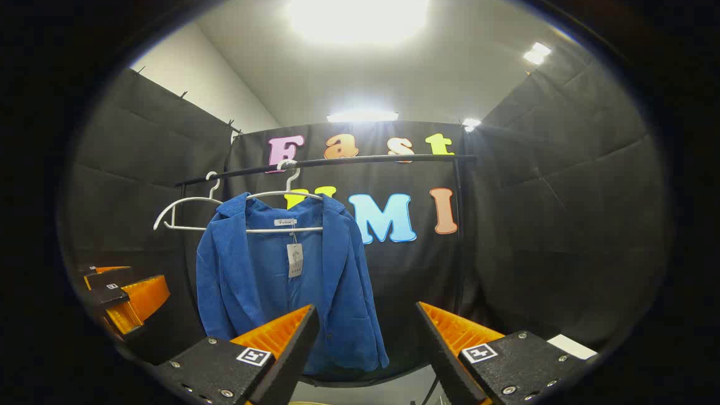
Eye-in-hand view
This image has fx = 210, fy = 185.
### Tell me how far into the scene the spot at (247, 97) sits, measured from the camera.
Maybe 2218mm.

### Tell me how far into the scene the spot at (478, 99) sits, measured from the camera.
Maybe 2296mm.

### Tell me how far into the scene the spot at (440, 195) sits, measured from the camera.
Maybe 1096mm.

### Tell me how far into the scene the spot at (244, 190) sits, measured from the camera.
Maybe 1162mm.

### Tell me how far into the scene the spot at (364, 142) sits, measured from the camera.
Maybe 1286mm.

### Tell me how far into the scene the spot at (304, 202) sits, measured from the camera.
Maybe 512mm.

